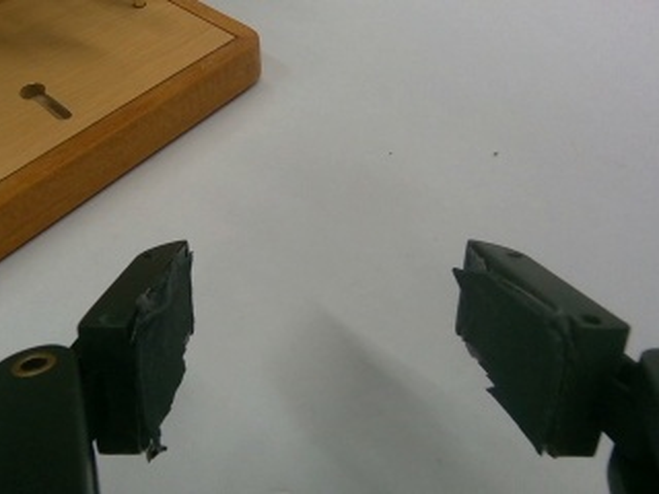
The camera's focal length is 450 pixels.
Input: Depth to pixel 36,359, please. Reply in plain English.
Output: It's about 6.2 centimeters away.
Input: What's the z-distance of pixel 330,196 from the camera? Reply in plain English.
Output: 16.9 centimeters from the camera.
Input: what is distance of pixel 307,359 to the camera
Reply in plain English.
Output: Roughly 13.4 centimeters from the viewpoint.
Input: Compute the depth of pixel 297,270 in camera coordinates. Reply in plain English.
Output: 15.0 centimeters, roughly.
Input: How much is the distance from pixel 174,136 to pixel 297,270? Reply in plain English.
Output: I get 7.9 centimeters.
